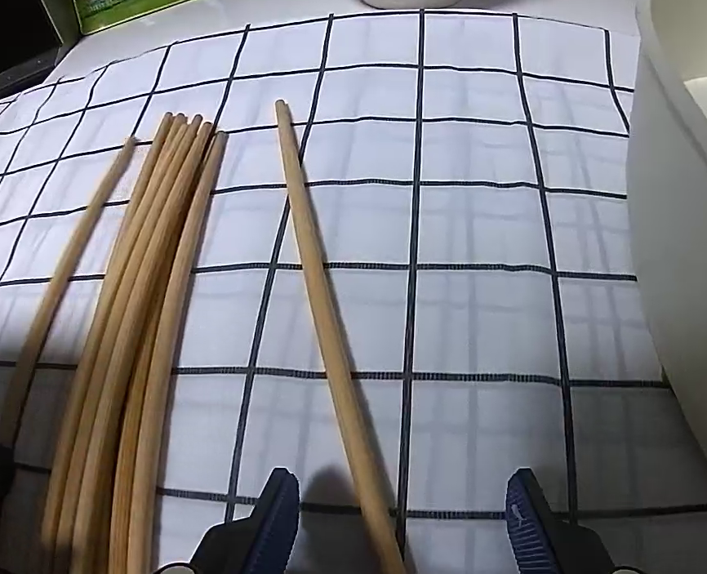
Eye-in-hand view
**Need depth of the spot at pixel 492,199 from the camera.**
175 millimeters

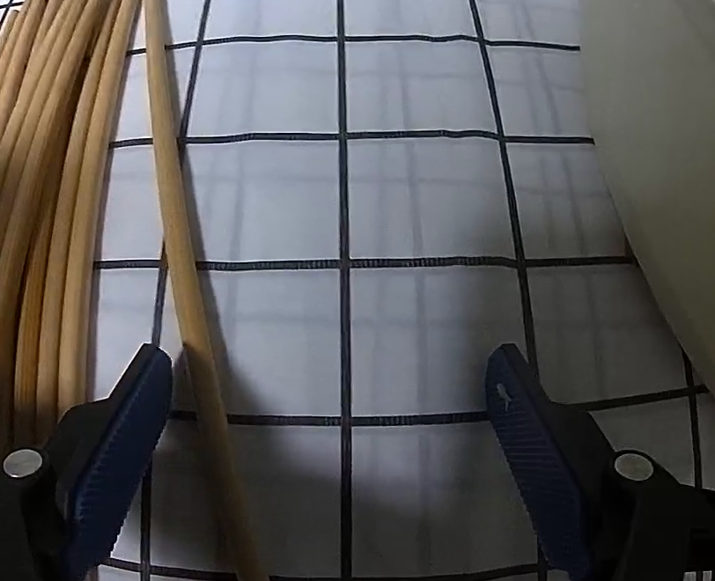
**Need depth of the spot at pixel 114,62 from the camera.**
153 millimeters

